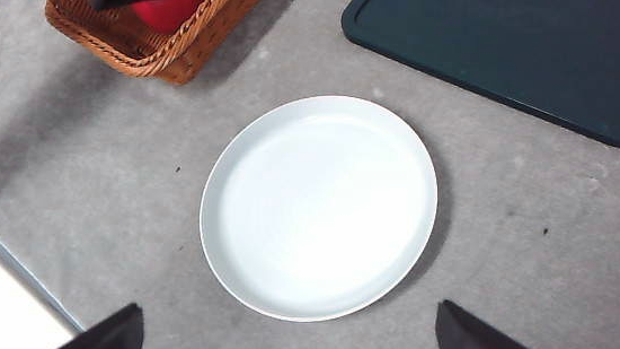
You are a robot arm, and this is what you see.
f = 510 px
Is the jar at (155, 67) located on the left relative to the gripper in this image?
No jar in view, so I can't say.
